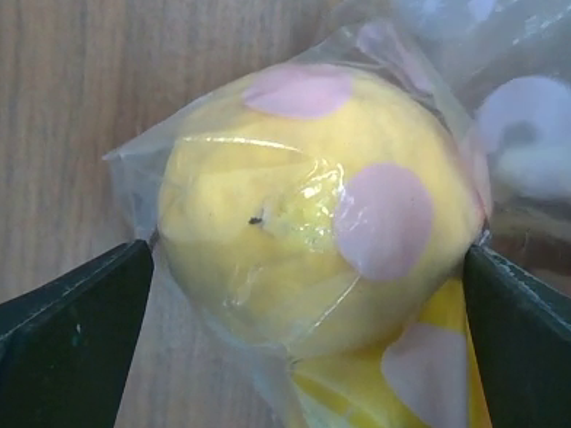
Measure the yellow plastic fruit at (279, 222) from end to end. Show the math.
Physical size ≈ 7.2 cm
Opposite edges: (172, 268), (455, 147)
Size in pixels = sqrt((455 - 172)^2 + (268 - 147)^2) = 308 px
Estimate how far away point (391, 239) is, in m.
0.123
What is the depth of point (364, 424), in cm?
13.6
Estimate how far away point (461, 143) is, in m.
0.145
